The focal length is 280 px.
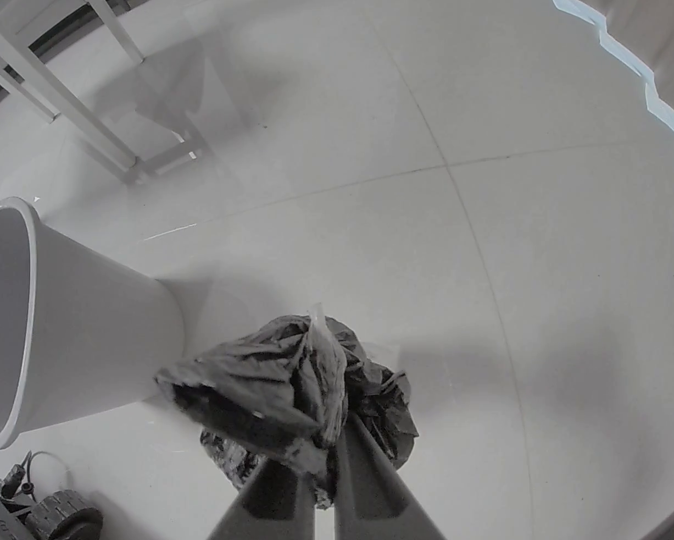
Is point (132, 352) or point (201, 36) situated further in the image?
point (201, 36)

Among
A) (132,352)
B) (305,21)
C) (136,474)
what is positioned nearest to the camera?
(132,352)

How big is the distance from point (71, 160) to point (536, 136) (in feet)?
3.15

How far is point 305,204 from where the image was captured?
15.61 inches

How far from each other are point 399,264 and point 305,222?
0.458 ft

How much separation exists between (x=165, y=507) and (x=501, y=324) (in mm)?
542

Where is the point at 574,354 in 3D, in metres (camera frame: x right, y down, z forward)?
(0.331, 0.118, 0.322)

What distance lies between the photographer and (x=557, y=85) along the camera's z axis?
434mm

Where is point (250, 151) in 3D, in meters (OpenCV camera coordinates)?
(-0.139, -0.192, 0.427)

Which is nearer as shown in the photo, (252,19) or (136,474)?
(136,474)

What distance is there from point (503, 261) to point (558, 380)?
0.596 feet

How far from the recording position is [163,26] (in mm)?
580

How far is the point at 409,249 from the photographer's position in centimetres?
37.1

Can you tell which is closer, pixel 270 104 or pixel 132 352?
pixel 132 352

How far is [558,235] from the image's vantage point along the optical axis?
36.2cm

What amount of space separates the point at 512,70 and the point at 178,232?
0.69 m

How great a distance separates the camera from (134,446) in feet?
1.06

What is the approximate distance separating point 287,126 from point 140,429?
1.725 feet

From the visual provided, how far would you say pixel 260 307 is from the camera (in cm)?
36.6

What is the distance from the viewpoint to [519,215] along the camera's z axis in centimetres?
37.2

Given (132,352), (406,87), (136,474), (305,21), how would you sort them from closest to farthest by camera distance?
(132,352), (136,474), (406,87), (305,21)

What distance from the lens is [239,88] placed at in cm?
46.8

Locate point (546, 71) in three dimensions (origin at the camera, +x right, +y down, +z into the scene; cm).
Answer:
(45.0, -41.3, 44.5)
